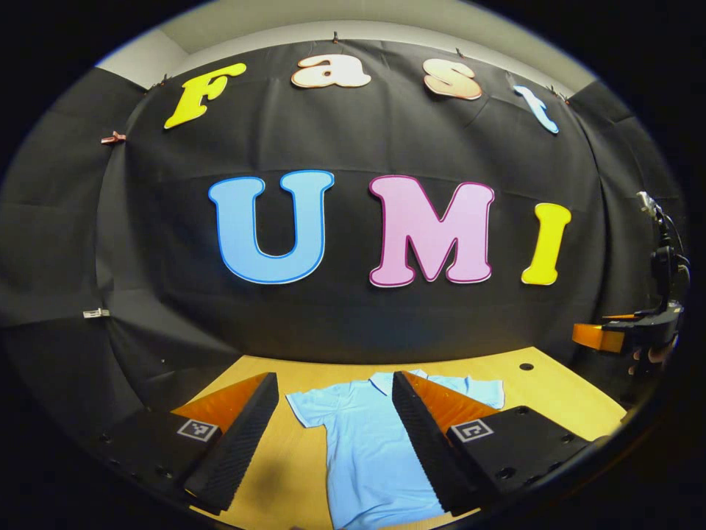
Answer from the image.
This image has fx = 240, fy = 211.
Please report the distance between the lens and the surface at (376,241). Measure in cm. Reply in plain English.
In this image, the depth of the surface at (376,241) is roughly 57.3 cm.
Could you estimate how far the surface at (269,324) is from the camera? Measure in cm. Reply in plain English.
The depth of the surface at (269,324) is 63.2 cm.
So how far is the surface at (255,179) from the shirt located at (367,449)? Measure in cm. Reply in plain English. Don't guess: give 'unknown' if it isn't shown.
The surface at (255,179) and the shirt located at (367,449) sit about 73.5 cm from each other.
